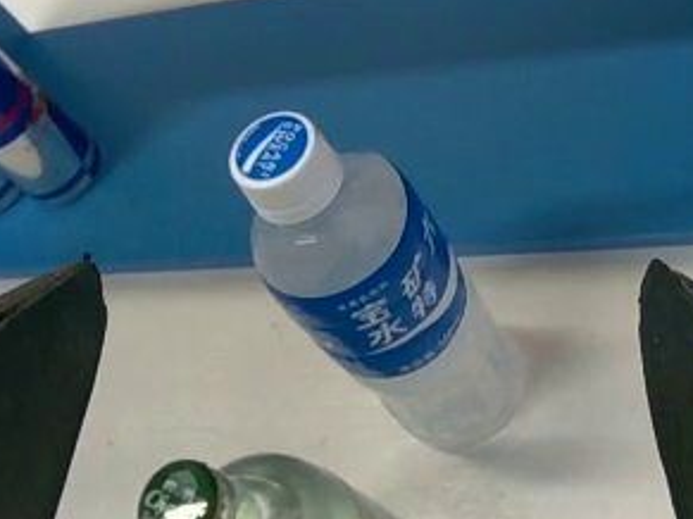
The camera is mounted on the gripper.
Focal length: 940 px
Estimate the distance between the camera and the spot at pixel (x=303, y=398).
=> About 48.6 cm
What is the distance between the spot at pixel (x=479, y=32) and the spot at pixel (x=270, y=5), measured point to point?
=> About 15.6 cm
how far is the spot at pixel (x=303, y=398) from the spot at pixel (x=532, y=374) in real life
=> About 11.8 cm
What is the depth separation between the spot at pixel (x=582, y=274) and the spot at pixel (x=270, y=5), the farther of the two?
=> About 16.0 cm
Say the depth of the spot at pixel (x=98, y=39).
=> About 66.6 cm
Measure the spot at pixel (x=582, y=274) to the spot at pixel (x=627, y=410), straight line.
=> About 7.1 cm
